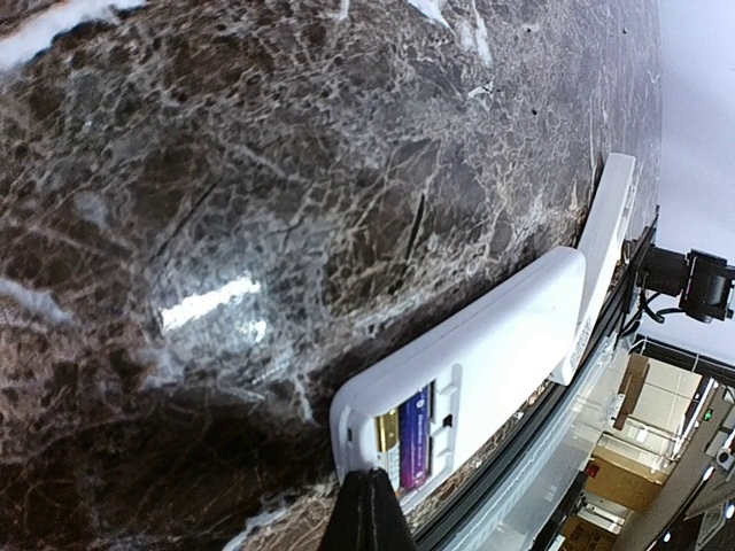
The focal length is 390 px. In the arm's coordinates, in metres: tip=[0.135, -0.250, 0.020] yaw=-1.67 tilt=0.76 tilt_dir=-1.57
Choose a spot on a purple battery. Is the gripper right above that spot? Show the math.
Purple battery: pixel (415, 410)
Going straight down, the gripper lands at: (335, 461)
Offset right in the picture ≈ 0.014 m
Offset up in the picture ≈ 0.019 m
Picture right, in the arm's axes = (cos(yaw), sin(yaw)) = (cos(-1.67), sin(-1.67)) = (-0.099, -0.995)
Picture up, in the arm's axes = (-sin(yaw), cos(yaw)) = (0.995, -0.099)
Move = offset right × picture right + offset up × picture up = 0.014 × (-0.099, -0.995) + 0.019 × (0.995, -0.099) = (0.018, -0.016) m
Target = tip + move = (0.135, -0.250) + (0.018, -0.016) = (0.153, -0.266) m
Length of the move = √(0.018² + (-0.016)²) = 0.024 m
Lined up (within 0.02 m)? 0.024 ≥ 0.02, so no
